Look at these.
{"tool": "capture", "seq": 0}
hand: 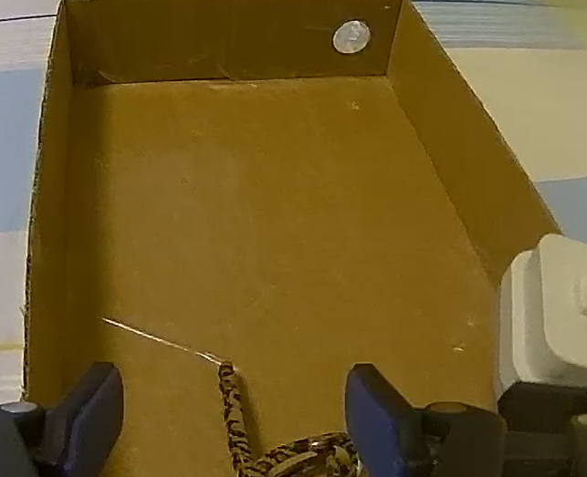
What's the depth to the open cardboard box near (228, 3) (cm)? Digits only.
38.7
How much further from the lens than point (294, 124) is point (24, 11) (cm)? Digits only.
6.4
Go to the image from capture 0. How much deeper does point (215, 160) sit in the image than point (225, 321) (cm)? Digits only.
7.0
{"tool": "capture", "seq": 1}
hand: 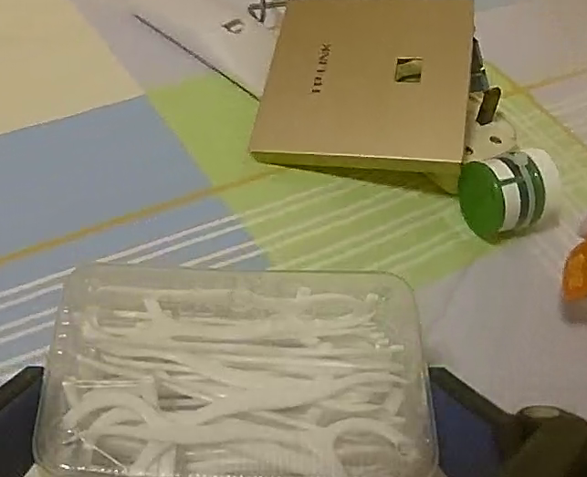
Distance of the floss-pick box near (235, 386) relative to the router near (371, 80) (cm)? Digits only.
17.3
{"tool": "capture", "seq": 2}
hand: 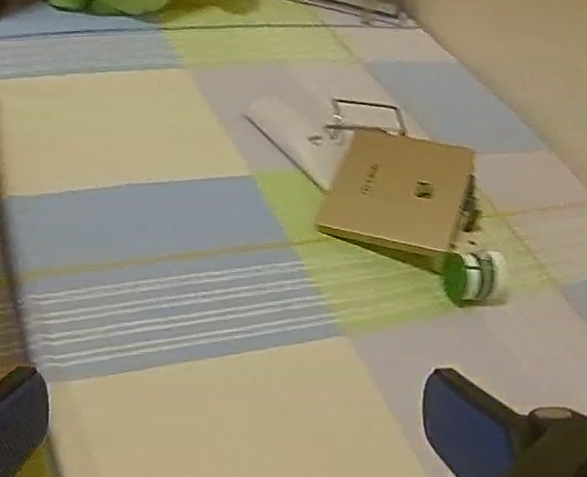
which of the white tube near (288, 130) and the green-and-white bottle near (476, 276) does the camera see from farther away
white tube
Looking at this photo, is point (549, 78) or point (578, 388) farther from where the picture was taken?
point (549, 78)
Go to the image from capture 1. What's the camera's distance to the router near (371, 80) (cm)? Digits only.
27.7
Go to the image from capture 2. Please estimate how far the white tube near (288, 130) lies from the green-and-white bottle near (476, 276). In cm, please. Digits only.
18.1
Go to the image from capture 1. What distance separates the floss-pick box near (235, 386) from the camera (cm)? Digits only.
14.1
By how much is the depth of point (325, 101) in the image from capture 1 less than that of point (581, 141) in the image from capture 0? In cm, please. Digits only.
14.4
